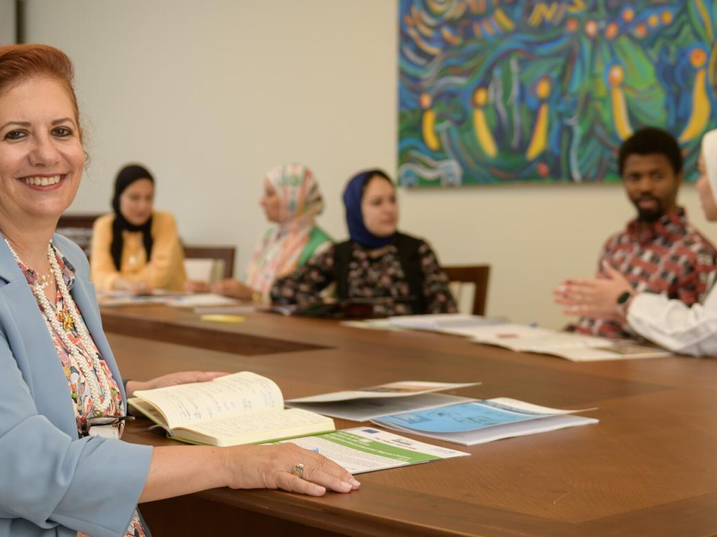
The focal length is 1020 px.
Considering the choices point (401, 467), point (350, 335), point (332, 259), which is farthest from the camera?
point (332, 259)

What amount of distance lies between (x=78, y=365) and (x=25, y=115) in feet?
1.17

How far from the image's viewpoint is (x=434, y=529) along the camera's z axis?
106 cm

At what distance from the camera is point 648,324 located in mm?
2601

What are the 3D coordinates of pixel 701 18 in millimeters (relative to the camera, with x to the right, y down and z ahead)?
(1238, -907, 3783)

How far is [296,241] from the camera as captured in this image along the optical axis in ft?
15.5

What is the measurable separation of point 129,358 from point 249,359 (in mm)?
275

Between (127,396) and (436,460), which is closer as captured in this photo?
(436,460)

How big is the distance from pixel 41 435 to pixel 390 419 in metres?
0.60

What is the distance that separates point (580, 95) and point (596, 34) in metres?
0.24

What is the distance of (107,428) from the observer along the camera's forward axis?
1.41 meters

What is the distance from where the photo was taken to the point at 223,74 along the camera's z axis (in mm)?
5933

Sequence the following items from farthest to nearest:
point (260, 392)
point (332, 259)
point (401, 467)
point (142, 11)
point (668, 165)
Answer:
point (142, 11)
point (332, 259)
point (668, 165)
point (260, 392)
point (401, 467)

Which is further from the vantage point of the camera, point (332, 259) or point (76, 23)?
point (76, 23)

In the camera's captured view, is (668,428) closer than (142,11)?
Yes

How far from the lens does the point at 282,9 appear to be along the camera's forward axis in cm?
551

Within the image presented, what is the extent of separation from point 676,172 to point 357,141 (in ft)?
6.66

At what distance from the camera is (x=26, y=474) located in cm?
112

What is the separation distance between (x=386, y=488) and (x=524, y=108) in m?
3.34

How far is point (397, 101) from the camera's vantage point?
4.85 metres

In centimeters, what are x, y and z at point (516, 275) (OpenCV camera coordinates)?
(69, 3, 451)

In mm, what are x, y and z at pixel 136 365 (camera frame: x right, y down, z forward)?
(-484, 211, 2183)

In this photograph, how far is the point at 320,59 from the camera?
17.4ft
